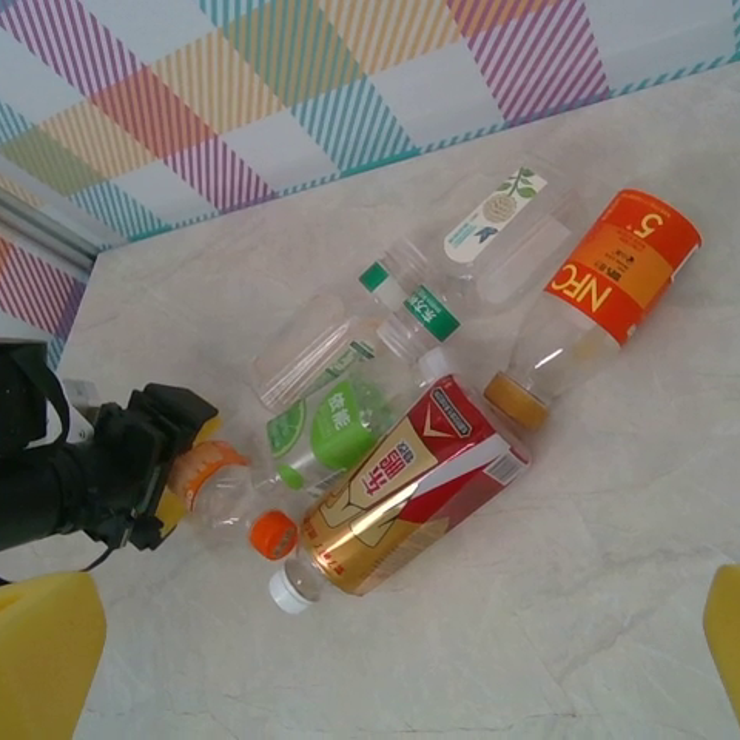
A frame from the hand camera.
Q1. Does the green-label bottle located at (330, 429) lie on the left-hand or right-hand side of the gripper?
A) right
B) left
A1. B

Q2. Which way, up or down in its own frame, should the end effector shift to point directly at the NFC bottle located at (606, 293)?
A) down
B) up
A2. A

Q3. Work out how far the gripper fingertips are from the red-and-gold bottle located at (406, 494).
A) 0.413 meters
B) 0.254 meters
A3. B

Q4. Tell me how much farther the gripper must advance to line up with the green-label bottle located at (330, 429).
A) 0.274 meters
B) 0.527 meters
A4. A

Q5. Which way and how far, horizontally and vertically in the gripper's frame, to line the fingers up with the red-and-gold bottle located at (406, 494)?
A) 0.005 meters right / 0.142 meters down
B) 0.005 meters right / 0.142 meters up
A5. A

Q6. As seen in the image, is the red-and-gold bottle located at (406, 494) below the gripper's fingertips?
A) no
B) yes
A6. A

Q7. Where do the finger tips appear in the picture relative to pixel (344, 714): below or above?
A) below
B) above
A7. B

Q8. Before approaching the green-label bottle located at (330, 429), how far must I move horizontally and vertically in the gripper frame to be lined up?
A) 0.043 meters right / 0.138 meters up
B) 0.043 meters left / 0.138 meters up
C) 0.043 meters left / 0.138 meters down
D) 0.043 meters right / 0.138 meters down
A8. C

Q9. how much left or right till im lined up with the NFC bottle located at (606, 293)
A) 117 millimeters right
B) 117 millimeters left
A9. A

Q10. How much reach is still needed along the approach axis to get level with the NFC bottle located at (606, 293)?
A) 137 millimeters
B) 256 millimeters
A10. B

